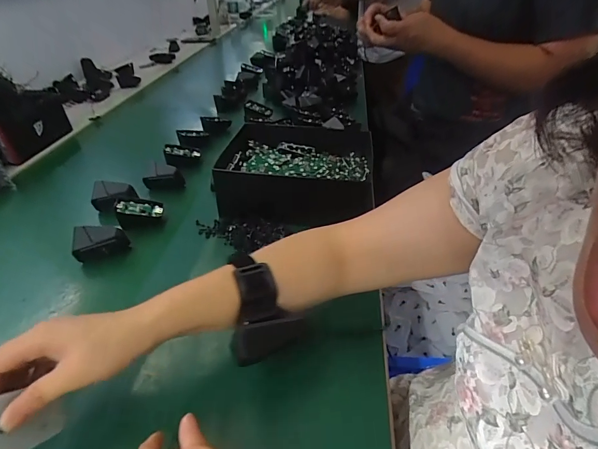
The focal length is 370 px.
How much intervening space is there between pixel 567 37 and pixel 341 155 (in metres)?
0.409

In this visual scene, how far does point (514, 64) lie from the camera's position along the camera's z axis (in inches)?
24.76

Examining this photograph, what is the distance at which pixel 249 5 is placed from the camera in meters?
1.887

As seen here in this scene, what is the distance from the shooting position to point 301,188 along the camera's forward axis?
1.708ft

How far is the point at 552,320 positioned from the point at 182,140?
700 millimetres

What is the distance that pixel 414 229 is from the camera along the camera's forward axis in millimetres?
334

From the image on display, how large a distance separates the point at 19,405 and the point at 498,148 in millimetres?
387

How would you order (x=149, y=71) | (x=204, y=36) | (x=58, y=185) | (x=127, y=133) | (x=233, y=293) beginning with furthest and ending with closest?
(x=204, y=36), (x=149, y=71), (x=127, y=133), (x=58, y=185), (x=233, y=293)

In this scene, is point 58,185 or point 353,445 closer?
point 353,445

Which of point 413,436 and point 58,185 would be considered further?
point 58,185

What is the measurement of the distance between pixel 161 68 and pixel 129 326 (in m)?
1.182

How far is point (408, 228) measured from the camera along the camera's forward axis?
0.336 meters

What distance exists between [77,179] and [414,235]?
0.786 meters

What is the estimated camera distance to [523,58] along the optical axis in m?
0.621

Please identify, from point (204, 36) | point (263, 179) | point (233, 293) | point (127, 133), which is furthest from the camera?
point (204, 36)

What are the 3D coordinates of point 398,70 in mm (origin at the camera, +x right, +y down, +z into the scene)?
(335, -518, 1237)

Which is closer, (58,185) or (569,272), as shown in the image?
(569,272)

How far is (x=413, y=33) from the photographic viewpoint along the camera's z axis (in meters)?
0.681

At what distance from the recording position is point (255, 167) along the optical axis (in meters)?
0.568

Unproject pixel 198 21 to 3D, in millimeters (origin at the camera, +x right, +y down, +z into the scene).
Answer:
(-453, -913, 1656)

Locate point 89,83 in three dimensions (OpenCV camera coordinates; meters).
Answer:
(-0.611, -0.413, 1.076)

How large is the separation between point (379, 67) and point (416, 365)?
97.9 centimetres

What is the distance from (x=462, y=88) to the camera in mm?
743
